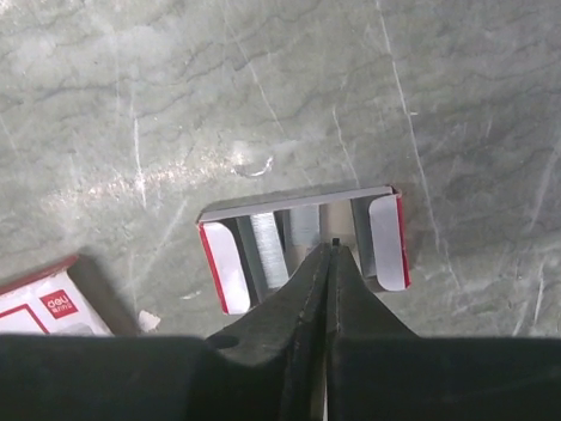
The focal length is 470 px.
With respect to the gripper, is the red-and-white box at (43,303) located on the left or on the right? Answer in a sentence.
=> To line up with the red-and-white box at (43,303), the gripper must shift left.
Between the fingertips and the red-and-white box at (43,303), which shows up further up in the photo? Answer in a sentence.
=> The fingertips are further up in the photo.
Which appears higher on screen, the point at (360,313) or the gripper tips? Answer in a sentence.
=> The gripper tips are higher in the frame.
